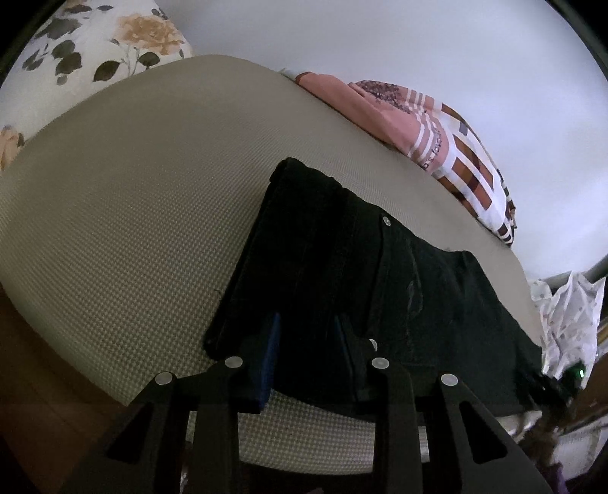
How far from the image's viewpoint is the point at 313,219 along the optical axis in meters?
0.16

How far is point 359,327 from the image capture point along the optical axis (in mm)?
145

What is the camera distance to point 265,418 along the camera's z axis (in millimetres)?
114

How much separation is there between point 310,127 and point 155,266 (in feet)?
0.95

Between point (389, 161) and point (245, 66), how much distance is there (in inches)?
14.90

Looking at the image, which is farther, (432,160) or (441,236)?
(432,160)

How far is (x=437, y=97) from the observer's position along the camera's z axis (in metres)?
0.44

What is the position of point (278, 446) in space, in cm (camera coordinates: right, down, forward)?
(-1.5, 11.4, 10.6)

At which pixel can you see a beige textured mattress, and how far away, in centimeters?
(133, 209), 14.1 centimeters

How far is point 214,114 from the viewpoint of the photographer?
0.24 meters

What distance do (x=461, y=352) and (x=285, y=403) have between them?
195 mm

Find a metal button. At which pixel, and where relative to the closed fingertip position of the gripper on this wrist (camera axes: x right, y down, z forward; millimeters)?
(387, 221), offset (75, -66, 69)

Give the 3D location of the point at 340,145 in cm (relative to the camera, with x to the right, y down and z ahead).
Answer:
(5.4, -16.8, 32.2)

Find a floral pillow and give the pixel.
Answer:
(95, 49)

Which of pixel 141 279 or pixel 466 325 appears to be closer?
pixel 141 279

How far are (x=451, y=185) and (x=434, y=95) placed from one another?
277 millimetres

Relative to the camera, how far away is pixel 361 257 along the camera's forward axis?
0.547ft

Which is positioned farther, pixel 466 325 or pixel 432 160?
pixel 432 160

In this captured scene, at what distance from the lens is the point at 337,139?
329mm

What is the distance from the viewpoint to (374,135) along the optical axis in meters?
0.41
